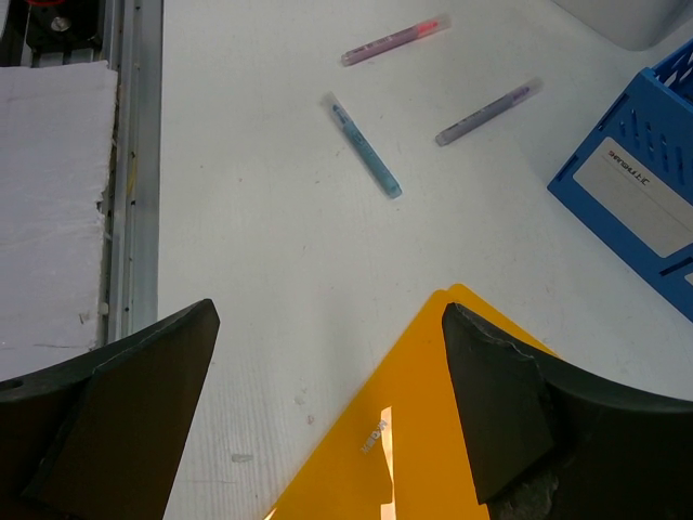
Seen from the camera, the point at [523, 485] lies at a depth of 8.5 centimeters.
In terms of distance to the camera, between the metal rail at [135, 163] and the point at [522, 269] the larger belongs to the metal rail at [135, 163].
The real-world distance between the metal rail at [135, 163] and the point at [620, 171] is approximately 39.6 centimeters.
In this photo, of the point at [656, 29] and the point at [620, 171], the more distant one is the point at [656, 29].
